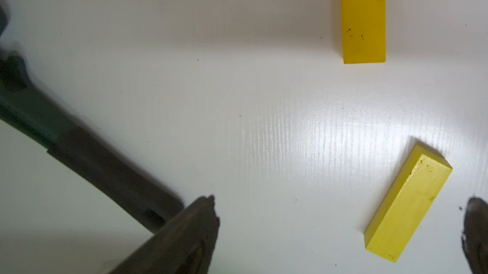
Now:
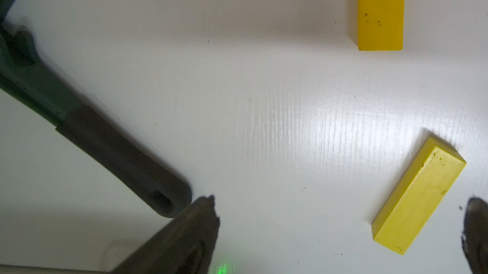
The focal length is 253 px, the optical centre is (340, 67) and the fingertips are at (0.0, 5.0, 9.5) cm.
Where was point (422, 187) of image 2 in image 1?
[411, 195]
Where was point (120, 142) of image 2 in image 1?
[112, 162]
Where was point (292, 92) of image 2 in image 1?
[282, 105]
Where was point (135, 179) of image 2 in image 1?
[127, 198]
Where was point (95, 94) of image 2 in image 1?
[86, 114]
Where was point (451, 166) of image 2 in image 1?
[438, 172]
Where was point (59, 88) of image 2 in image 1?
[50, 110]
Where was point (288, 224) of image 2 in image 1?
[282, 236]
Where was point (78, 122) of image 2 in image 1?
[69, 144]
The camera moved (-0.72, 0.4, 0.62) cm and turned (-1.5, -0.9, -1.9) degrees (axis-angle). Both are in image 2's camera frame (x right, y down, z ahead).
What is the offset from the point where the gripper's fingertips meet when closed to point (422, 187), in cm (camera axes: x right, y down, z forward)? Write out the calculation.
Same point in image 1: (411, 195)
Lens distortion: small
With the camera's turn undone = (411, 195) rotated by (1.5, 0.9, 1.9) degrees = (410, 190)
Disparity in x = 410 - 422 = -12 px
Pixels from centre = 410 - 340 = 70 px
Depth = (focal length · move right - pixels from centre · move ahead) / disparity = (253 · (-0.72) - 70 · 0.62) / (-12) = (-182.16 - 43.4) / (-12) = -225.56 / (-12) = 18.8 cm
Right of the camera ≈ 6.1 cm
Down from the camera ≈ 8.4 cm
Offset = (right, down, depth) - fingertips = (6.1, 8.4, 18.8) - (0.0, 5.0, 9.5) = (6.1, 3.4, 9.3) cm
Between the fingers? no
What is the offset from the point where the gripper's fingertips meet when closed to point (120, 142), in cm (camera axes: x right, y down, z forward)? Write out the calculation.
Same point in image 1: (112, 162)
Lens distortion: small
With the camera's turn undone = (112, 162) rotated by (1.5, 0.9, 1.9) degrees = (118, 146)
Disparity in y = 146 - 142 = 4 px, too small to triangulate
Depth by eye ≈ 19.0 cm
Right of the camera ≈ -16.5 cm
Down from the camera ≈ 5.2 cm
Offset = (right, down, depth) - fingertips = (-16.5, 5.2, 19.0) - (0.0, 5.0, 9.5) = (-16.5, 0.2, 9.5) cm
Between the fingers? no
